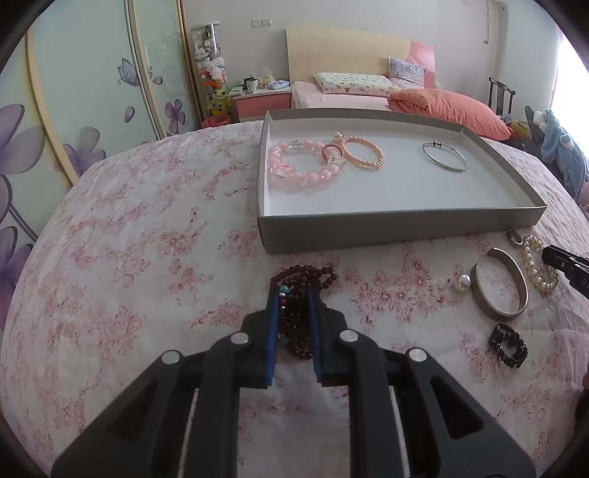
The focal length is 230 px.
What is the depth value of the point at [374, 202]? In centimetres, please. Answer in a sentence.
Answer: In camera coordinates, the point at [374, 202] has a depth of 18.6 centimetres.
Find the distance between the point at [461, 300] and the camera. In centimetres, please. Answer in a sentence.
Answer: Relative to the camera, the point at [461, 300] sits at a depth of 12.3 centimetres.
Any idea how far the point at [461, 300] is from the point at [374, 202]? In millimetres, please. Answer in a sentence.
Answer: Measured in 3D, the distance from the point at [461, 300] to the point at [374, 202] is 109 millimetres.
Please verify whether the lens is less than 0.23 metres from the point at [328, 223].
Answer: Yes
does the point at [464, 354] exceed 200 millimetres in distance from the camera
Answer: No
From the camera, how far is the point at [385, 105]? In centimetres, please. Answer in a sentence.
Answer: The distance from the camera to the point at [385, 105] is 125.7 centimetres.
